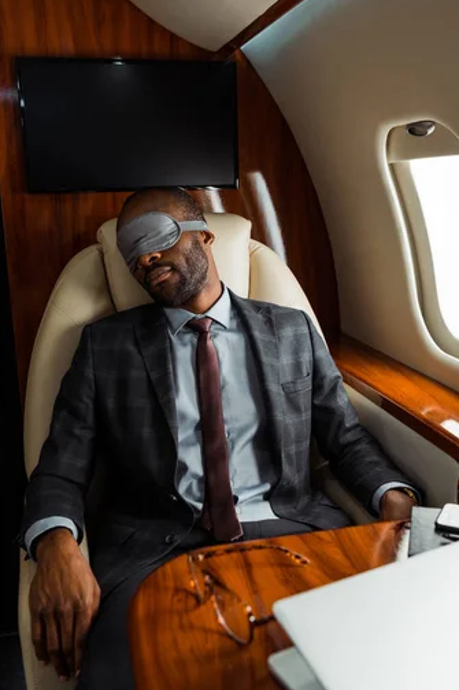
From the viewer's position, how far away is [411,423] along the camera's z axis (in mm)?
1860

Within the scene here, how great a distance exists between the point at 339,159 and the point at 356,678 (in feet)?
6.49

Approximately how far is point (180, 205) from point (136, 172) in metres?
0.65

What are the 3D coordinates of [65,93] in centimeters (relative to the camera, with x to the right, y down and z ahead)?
(-53, -81, 234)

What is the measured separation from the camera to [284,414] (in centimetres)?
186

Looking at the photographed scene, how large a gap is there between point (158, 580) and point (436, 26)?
1.30m

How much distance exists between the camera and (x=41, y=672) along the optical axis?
149 centimetres

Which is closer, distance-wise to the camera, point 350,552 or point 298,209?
point 350,552

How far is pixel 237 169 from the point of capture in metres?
2.60

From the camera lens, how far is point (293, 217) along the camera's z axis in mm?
2733

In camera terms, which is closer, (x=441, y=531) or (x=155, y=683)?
(x=155, y=683)

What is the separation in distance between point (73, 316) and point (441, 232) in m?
1.17

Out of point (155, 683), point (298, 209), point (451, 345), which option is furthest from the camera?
point (298, 209)

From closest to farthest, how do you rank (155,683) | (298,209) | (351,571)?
(155,683), (351,571), (298,209)

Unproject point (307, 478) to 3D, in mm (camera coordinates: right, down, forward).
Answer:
(210, 358, 1927)

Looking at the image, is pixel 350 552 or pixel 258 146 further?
pixel 258 146

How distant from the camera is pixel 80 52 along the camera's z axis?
92.7 inches

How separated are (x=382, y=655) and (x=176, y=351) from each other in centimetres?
118

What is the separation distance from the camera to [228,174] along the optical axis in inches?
101

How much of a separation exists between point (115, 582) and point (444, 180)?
4.84 feet

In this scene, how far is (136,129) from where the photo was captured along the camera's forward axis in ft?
7.98

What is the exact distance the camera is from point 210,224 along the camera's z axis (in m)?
2.10

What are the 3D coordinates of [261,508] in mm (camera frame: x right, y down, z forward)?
(80, 415, 1823)
